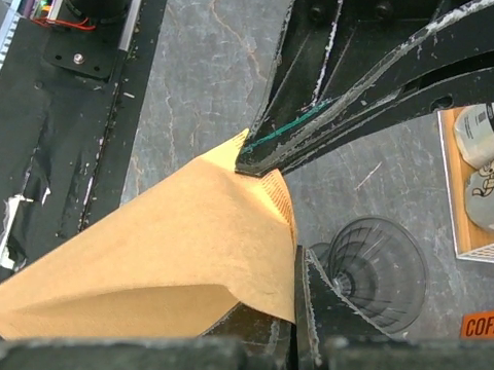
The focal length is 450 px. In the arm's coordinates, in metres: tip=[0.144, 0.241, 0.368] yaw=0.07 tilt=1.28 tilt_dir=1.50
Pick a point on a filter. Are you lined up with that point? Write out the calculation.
Filter: pixel (377, 263)
Spot straight below the gripper: (152, 335)
Gap right in the picture ≈ 0.187 m
Gap up in the picture ≈ 0.062 m
Picture right, in the arm's axes = (cos(yaw), sin(yaw)) = (cos(0.07), sin(0.07)) = (0.998, 0.070)
Picture up, in the arm's axes = (-sin(yaw), cos(yaw)) = (-0.070, 0.998)
Move = gap right * picture right + gap up * picture up = 0.187 * (0.998, 0.070) + 0.062 * (-0.070, 0.998) = (0.182, 0.075) m
Goal = tip + move = (0.144, 0.241) + (0.182, 0.075) = (0.326, 0.316) m
Length of the move = sqrt(0.182^2 + 0.075^2) = 0.197 m
Lined up (within 0.02 m)? 0.197 >= 0.02, so no
